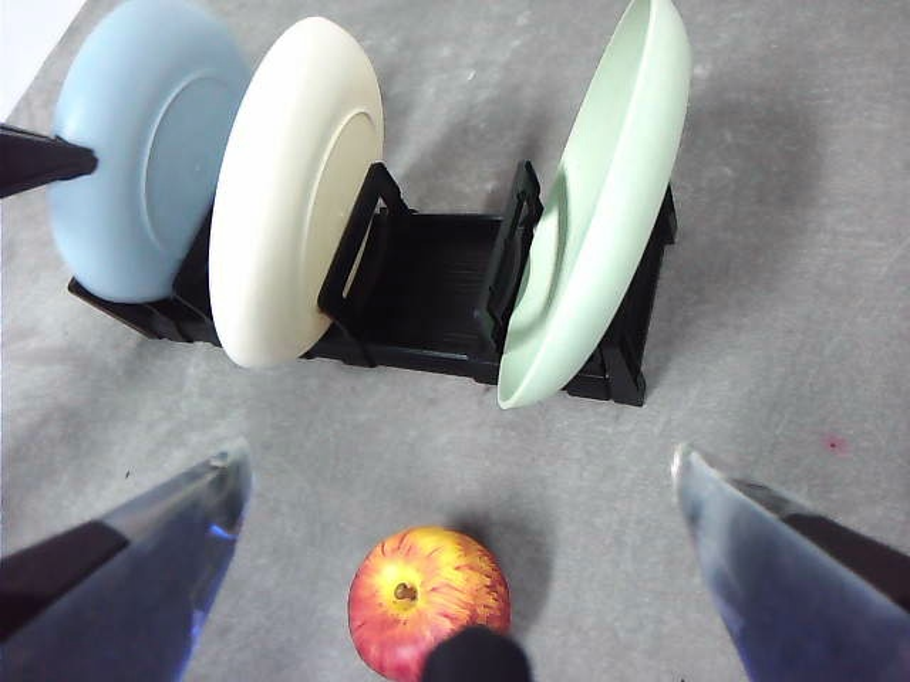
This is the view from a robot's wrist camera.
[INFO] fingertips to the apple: 17.1 cm.
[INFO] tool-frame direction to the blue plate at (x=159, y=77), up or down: Up.
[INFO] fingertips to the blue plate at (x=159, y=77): 33.9 cm.
